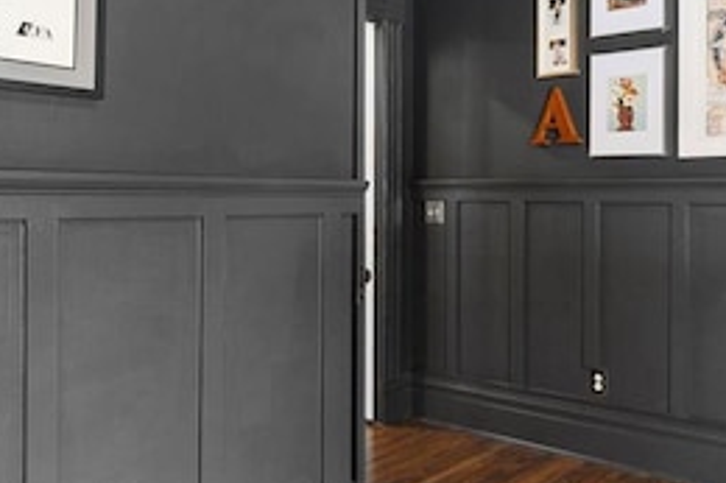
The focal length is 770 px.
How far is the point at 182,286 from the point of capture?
89.3 inches

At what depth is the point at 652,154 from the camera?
3.33m

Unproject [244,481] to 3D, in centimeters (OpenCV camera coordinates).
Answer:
(-33, 71, 242)

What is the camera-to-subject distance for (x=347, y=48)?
2.71m

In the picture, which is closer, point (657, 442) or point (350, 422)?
point (350, 422)

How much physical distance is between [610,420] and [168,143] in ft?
7.70

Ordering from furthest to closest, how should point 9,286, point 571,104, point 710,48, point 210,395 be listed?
1. point 571,104
2. point 710,48
3. point 210,395
4. point 9,286

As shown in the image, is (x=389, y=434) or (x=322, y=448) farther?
(x=389, y=434)

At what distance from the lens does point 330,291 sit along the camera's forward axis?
105 inches

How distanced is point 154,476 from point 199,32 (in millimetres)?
1219

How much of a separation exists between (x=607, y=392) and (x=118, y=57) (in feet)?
8.24

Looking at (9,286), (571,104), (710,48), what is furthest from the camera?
(571,104)

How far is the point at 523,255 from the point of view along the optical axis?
12.7 feet

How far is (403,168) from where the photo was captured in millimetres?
4391

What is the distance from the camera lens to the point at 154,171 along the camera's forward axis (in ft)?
7.27

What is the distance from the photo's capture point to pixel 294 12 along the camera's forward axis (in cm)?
254

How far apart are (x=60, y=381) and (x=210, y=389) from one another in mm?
423

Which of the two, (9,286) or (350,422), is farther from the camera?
(350,422)

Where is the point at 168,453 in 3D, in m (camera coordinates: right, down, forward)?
(-0.50, 0.57, 2.25)

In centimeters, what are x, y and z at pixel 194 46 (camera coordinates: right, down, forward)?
(-45, -55, 229)

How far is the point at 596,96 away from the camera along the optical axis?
3514 mm

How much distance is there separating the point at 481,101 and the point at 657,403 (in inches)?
70.5

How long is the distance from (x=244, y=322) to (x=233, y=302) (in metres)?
0.07
